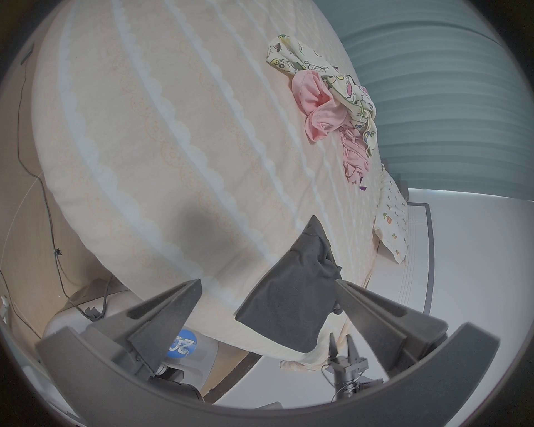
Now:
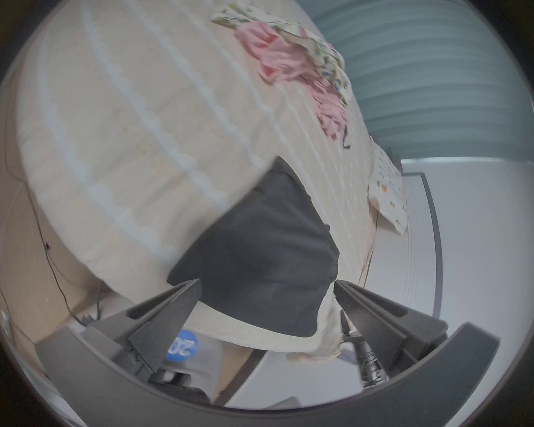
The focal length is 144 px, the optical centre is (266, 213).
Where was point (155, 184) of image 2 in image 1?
[232, 256]
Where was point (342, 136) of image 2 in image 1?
[360, 179]
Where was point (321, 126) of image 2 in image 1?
[345, 174]
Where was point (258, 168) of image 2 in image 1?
[298, 229]
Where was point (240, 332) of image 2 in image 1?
[266, 346]
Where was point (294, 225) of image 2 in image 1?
[319, 275]
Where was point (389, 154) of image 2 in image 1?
[398, 182]
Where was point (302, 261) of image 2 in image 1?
[319, 298]
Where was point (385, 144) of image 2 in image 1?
[395, 171]
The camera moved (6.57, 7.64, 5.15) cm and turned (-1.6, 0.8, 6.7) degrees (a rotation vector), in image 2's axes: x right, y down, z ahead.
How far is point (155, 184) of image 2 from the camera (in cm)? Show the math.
Same point in image 1: (232, 256)
Lens distortion: too large to triangulate
Depth ≈ 11.1 cm
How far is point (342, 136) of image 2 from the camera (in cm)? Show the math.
Same point in image 1: (360, 179)
Lens distortion: too large to triangulate
Depth ≈ 43.5 cm
